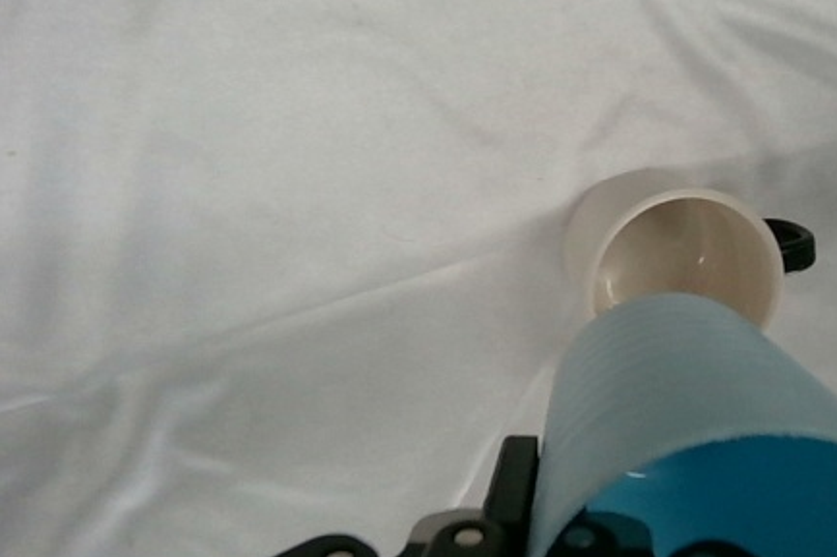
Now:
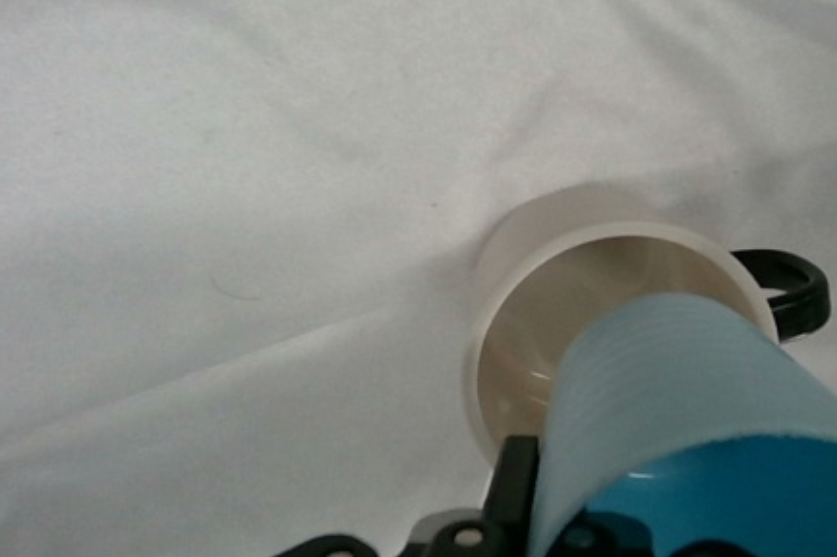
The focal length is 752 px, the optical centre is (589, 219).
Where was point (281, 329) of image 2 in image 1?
[427, 264]
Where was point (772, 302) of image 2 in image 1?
[778, 248]
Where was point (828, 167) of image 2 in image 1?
[814, 164]
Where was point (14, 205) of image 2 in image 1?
[252, 167]
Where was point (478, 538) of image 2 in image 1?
on the gripper
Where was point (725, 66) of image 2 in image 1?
[746, 90]
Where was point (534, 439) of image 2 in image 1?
on the gripper
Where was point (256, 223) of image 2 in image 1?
[416, 187]
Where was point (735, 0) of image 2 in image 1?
[755, 45]
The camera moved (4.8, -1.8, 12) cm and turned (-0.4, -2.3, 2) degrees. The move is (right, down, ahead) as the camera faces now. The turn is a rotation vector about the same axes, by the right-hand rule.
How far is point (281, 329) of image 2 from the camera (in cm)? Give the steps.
Same point in image 1: (427, 264)
Lens distortion: small
Corrected for the turn = (427, 264) rotated by (0.4, 2.3, -2) degrees = (460, 263)
Shift in x = 460 - 281 = 179 px
Pixels from centre = 460 - 589 = -129 px
Depth = (focal length × move right - pixels from centre × move ahead) / shift = (752 × 4.8 - (-129) × 12) / 179 = (3609.6 - (-1548)) / 179 = 5157.6 / 179 = 28.8 cm
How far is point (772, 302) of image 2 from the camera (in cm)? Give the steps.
Same point in image 1: (778, 248)
Lens distortion: small
Corrected for the turn = (778, 248) rotated by (0.4, 2.3, -2) degrees = (811, 236)
Shift in y = 236 - 302 = -66 px
Pixels from centre = 236 - 219 = 17 px
Depth = (focal length × move down - pixels from centre × move ahead) / shift = (752 × (-1.8) - 17 × 12) / (-66) = (-1353.6 - 204) / (-66) = -1557.6 / (-66) = 23.6 cm
